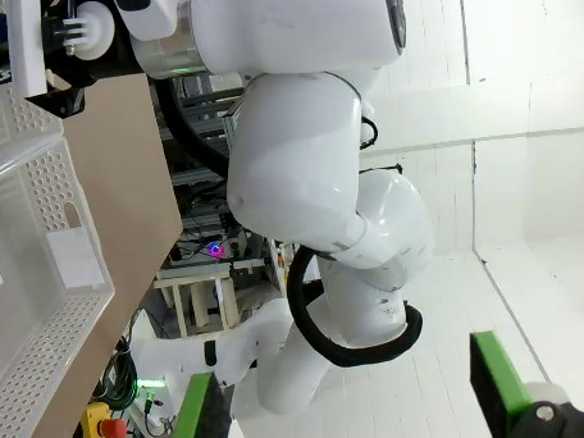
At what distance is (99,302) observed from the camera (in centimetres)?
54.7

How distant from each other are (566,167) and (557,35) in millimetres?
1317

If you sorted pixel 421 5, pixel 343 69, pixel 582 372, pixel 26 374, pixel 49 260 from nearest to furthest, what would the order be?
pixel 343 69 < pixel 26 374 < pixel 49 260 < pixel 582 372 < pixel 421 5

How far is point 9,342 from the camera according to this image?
0.438m

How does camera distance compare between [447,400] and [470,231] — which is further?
[470,231]

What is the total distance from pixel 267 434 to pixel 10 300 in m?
3.124

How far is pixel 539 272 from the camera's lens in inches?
155.71

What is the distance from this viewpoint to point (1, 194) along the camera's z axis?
0.464 meters

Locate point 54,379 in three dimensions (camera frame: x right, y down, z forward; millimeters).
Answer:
(-245, 161, 414)

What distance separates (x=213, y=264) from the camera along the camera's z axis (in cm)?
286.6

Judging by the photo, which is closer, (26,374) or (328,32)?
(328,32)

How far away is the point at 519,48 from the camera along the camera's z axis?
3642mm

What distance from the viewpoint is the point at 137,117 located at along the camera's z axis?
2.883 feet

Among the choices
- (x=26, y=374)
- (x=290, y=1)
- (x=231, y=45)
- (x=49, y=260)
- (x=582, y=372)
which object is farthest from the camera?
(x=582, y=372)

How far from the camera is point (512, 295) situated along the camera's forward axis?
380.3 cm

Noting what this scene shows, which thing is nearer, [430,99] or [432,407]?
[432,407]

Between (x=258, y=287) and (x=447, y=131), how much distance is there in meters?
2.277

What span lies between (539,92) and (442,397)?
112.24 inches

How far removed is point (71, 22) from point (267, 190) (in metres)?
0.170

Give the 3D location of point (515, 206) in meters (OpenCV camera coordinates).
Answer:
(2.236, -0.130, 4.300)

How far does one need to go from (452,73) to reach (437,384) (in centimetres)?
266.3

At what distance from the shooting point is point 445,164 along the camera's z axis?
4.176m

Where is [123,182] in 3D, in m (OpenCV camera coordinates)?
(-0.301, -0.065, 0.793)
